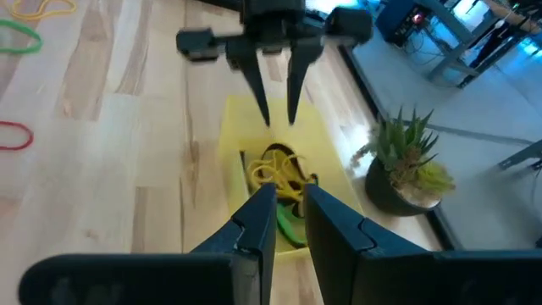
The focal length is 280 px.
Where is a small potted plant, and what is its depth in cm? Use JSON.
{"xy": [409, 181], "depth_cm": 34.3}
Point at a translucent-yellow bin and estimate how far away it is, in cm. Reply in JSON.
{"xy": [247, 136], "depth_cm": 37.1}
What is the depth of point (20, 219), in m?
0.23
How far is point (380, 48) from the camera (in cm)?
301.4
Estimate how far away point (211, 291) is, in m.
0.04
